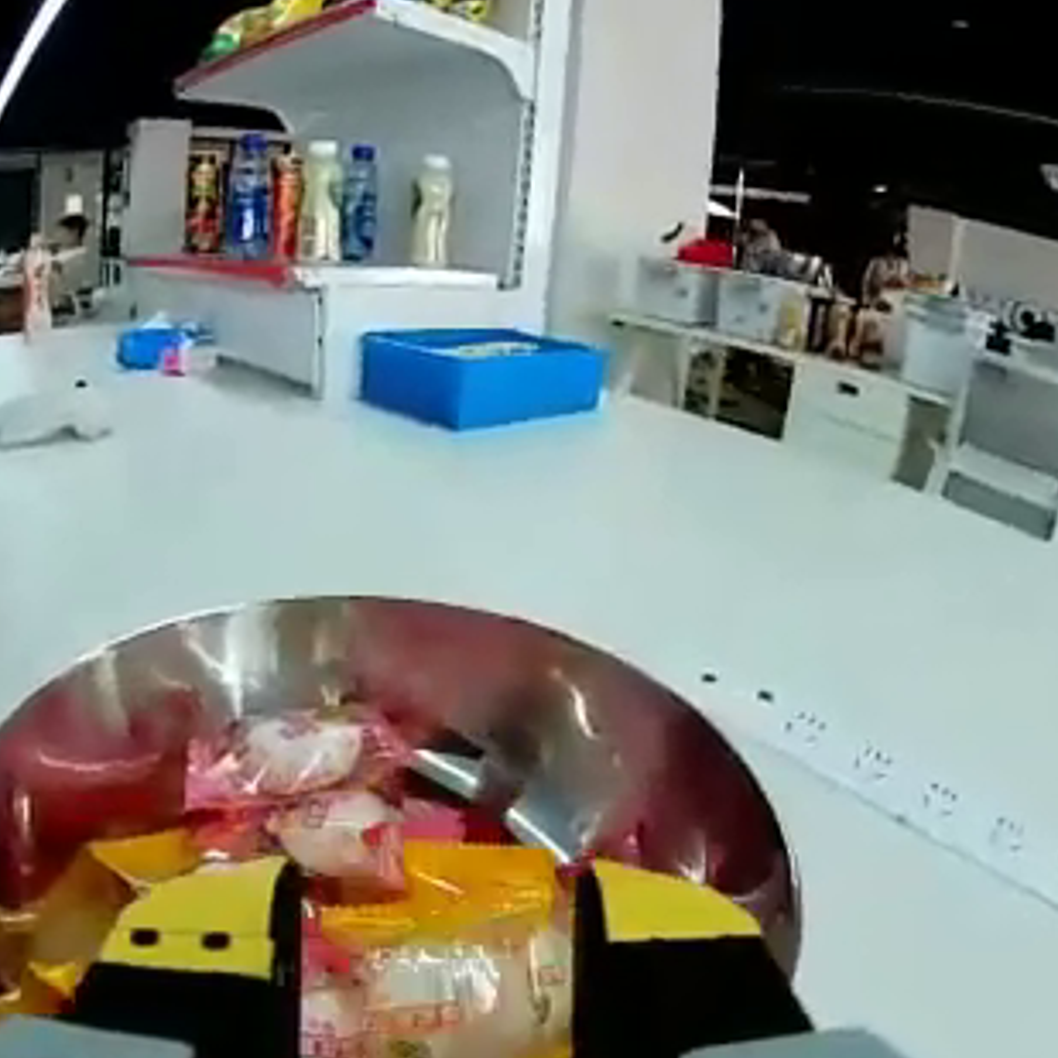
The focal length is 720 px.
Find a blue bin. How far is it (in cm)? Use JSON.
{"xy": [481, 374], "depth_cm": 79.1}
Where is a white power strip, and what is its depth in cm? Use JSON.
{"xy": [922, 813], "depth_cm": 26.1}
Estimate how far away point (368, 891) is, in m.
0.179
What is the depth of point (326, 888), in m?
0.182
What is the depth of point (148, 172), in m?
6.555
